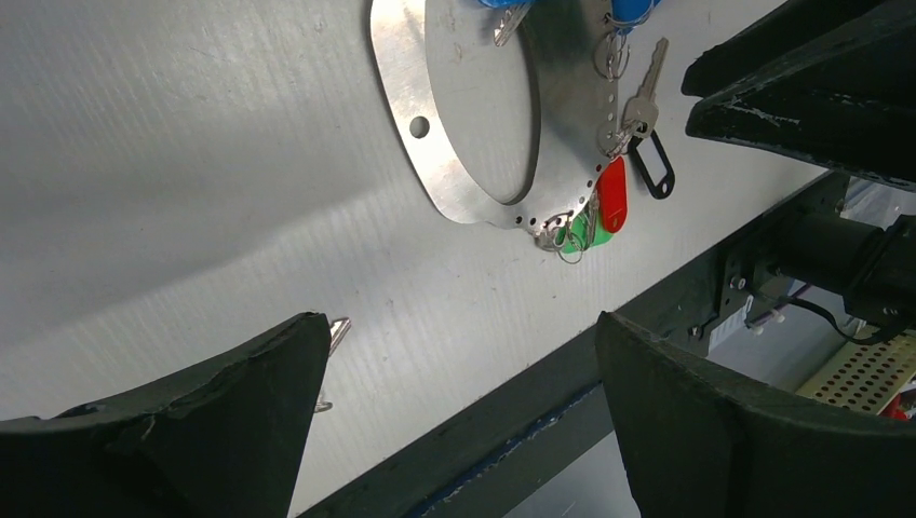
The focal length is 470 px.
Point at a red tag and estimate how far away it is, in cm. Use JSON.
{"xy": [611, 182], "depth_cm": 27.5}
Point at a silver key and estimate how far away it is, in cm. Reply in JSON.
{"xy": [641, 110], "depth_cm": 27.3}
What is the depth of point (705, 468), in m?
0.081
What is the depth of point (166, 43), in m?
0.147
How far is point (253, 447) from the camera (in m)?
0.098
